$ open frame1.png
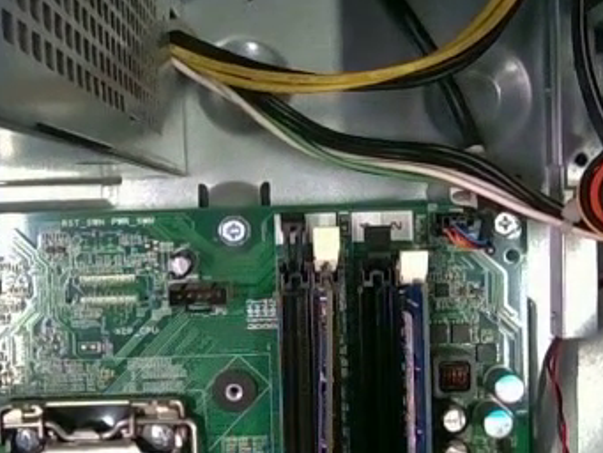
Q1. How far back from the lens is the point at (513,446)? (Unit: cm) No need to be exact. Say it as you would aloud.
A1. nineteen centimetres

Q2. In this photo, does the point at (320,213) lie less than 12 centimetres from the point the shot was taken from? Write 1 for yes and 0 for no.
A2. 0

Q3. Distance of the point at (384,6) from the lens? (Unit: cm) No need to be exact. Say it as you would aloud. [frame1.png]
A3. twenty centimetres

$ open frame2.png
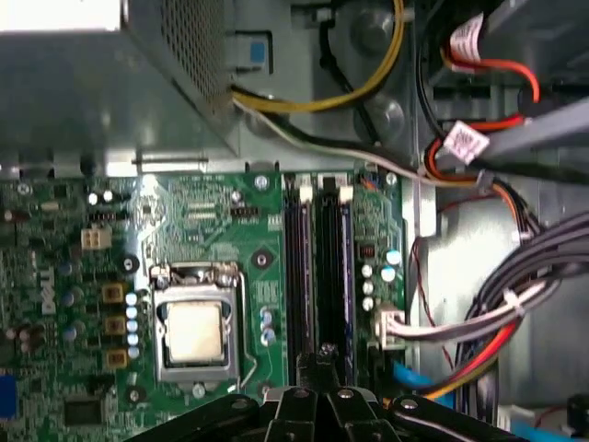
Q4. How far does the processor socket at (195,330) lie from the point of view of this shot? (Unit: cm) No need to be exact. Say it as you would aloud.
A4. twenty centimetres

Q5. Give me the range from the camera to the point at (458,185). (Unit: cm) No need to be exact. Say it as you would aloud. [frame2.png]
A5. nineteen centimetres

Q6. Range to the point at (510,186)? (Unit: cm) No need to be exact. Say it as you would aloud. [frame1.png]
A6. eighteen centimetres

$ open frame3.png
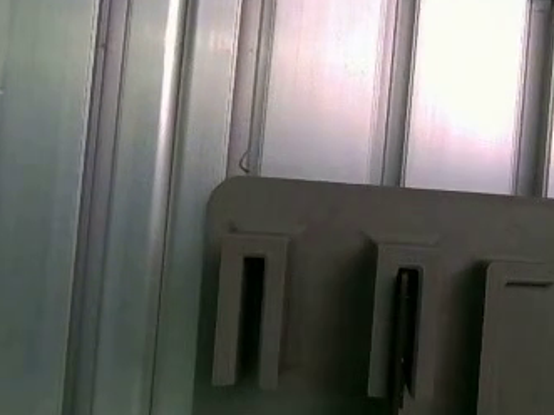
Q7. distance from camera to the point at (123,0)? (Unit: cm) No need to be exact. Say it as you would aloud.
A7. nineteen centimetres

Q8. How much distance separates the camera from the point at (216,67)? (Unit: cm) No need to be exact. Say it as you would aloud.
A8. eighteen centimetres

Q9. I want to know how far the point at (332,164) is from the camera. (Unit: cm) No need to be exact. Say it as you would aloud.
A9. eighteen centimetres

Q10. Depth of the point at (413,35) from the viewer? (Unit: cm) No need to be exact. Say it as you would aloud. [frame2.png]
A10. twenty-one centimetres

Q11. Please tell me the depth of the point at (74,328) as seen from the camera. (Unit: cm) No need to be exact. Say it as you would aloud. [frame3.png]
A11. nineteen centimetres

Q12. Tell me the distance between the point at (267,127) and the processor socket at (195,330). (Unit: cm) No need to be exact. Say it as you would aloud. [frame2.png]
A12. twelve centimetres

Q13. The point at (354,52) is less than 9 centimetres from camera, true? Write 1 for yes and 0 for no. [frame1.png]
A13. 0

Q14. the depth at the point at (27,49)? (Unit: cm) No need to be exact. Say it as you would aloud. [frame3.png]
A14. nineteen centimetres

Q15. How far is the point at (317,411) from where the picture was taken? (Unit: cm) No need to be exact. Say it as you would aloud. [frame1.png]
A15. eighteen centimetres

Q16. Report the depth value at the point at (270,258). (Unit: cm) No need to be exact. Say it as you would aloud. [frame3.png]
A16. fifteen centimetres

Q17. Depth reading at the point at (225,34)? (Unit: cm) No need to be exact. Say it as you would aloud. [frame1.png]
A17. twenty centimetres

